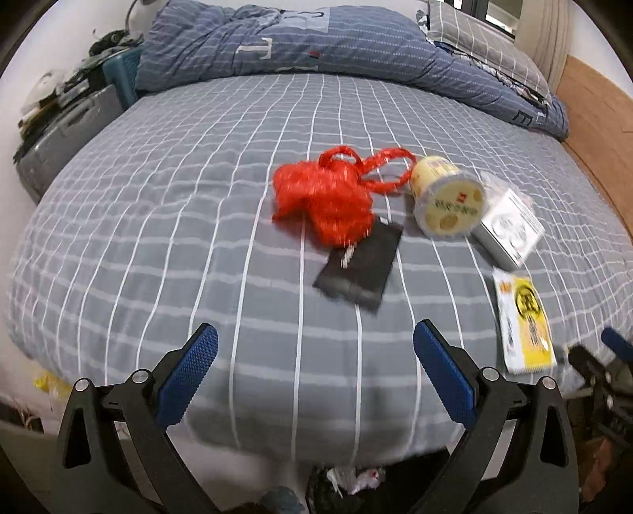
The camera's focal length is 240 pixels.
### The spot at pixel (436, 348): less than 0.06 m from camera?
No.

### Is the bed at (158, 221) at less than 0.5 m from the camera?
Yes.

### Work out whether the black packet at (360, 267) or the spot at pixel (406, 407) is the more distant one.
The black packet at (360, 267).

### what depth is the white box at (508, 231) at
(Unit: meters) A rough figure will do.
0.21 m.

### Range to the yoghurt cup at (450, 203) (meters)? A rough figure will do.
0.22 m.

### Tell me the distance from the viewpoint to the spot at pixel (248, 93). (Unit: meters) A rough figure will do.
0.54 m.

### Work out how far the yoghurt cup at (450, 203) is from the bed at (158, 221). (Unit: meters) A rough figure will do.
0.32 m.

